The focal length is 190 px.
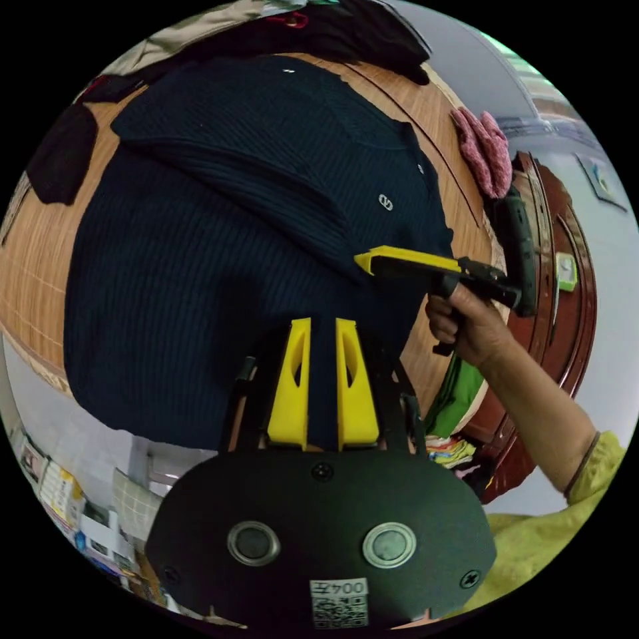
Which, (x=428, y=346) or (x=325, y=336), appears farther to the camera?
(x=428, y=346)

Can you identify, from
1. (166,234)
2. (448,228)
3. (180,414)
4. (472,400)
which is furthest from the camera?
(472,400)

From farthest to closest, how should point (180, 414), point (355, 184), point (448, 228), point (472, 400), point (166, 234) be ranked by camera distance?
point (472, 400), point (448, 228), point (355, 184), point (180, 414), point (166, 234)

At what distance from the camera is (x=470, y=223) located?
496mm

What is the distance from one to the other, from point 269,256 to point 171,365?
0.593 ft

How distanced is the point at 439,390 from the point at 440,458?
1.259ft

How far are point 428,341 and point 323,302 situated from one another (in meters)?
0.356

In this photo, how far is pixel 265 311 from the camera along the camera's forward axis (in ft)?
0.745

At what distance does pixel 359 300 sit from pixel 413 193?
0.277 metres

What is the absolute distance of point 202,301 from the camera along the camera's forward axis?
7.39 inches

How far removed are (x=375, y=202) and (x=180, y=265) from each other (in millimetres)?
306

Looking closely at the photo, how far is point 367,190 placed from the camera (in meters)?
0.264

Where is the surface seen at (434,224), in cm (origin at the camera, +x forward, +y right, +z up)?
(36.1, 26.8, 23.9)

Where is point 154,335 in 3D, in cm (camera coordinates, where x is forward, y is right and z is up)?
(16.5, -19.2, -1.2)

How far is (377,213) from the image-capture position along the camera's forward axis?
0.281 meters

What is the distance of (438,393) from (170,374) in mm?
741

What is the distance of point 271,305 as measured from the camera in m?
0.229

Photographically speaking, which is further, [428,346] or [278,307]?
[428,346]

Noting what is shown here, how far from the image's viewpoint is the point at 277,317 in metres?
0.236

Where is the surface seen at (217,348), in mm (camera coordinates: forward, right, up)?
(206, -126, -27)

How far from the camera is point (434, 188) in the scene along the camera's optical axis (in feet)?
1.083

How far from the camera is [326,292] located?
0.263m

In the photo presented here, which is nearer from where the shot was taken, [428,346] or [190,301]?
[190,301]
